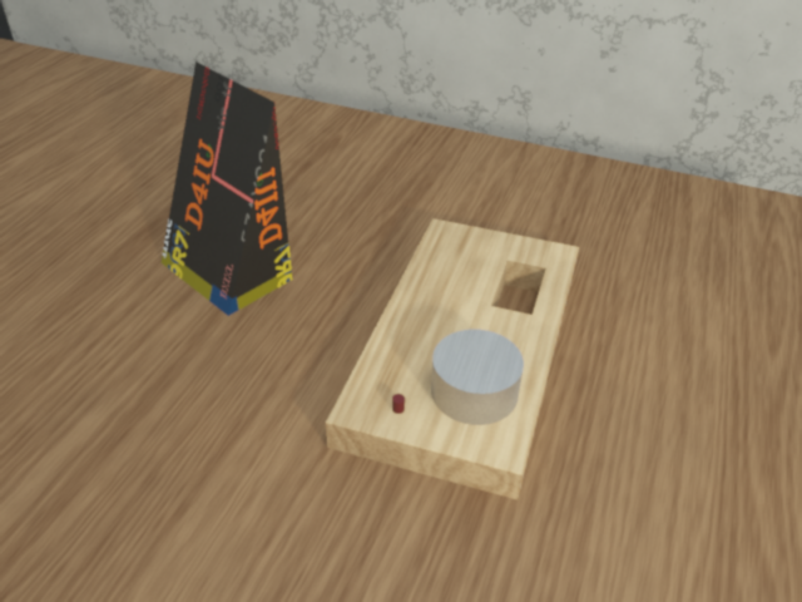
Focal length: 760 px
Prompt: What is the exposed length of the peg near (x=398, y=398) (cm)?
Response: 0.7

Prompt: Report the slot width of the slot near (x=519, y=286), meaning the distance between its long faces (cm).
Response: 2.2

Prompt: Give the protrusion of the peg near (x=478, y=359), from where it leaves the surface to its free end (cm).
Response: 2.0

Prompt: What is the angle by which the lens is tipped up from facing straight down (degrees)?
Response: 50

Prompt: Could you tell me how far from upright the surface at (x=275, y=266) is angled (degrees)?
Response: 0

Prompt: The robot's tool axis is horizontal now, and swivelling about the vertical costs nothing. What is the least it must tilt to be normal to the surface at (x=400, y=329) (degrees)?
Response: 90

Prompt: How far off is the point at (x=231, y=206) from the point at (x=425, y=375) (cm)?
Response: 13.8

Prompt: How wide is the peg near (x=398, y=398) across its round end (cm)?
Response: 0.6

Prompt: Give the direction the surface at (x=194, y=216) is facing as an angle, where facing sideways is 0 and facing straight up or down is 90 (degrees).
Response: 22

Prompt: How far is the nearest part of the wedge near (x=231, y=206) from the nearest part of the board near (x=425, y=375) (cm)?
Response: 6.5

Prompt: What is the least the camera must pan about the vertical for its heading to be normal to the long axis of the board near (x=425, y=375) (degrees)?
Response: 72

